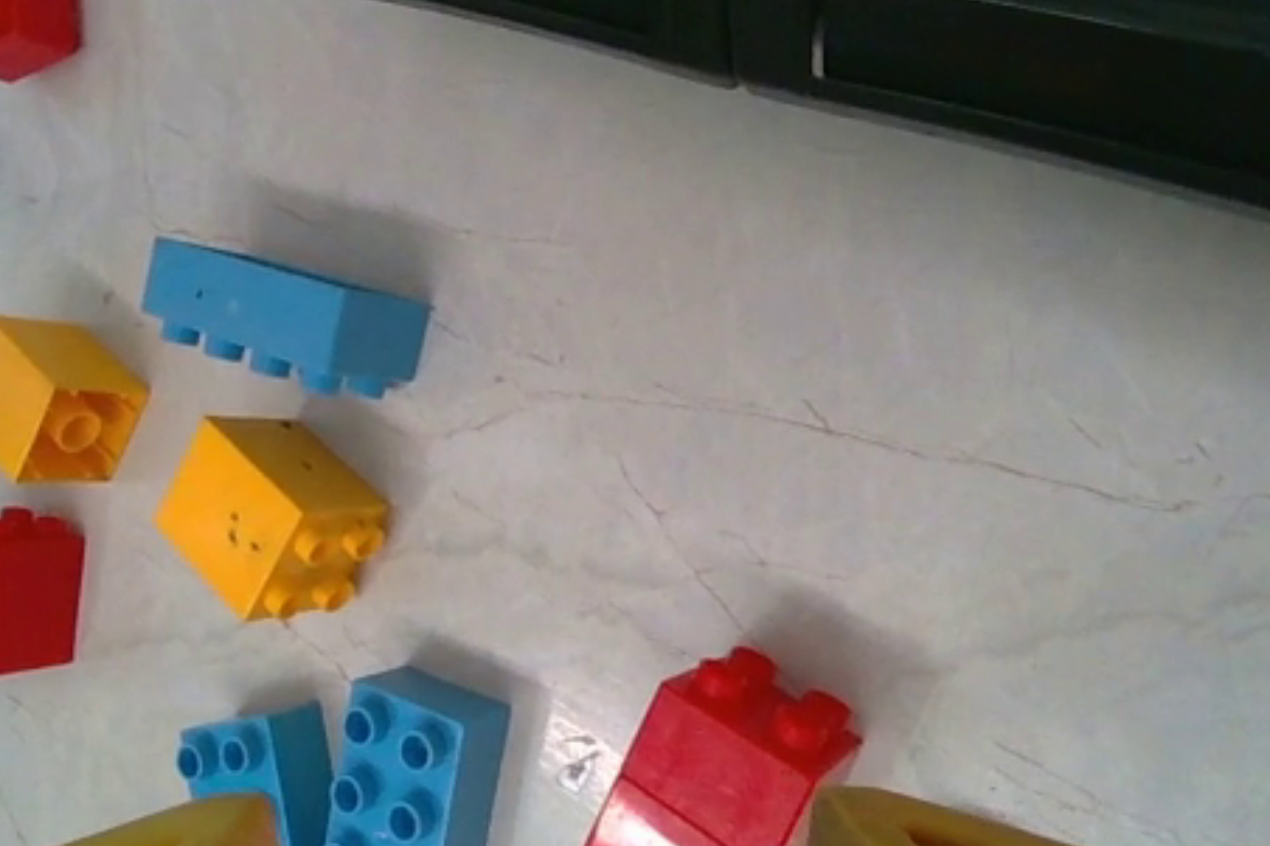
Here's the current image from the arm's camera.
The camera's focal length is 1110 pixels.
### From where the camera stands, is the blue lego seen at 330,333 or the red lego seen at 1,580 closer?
Looks like the blue lego.

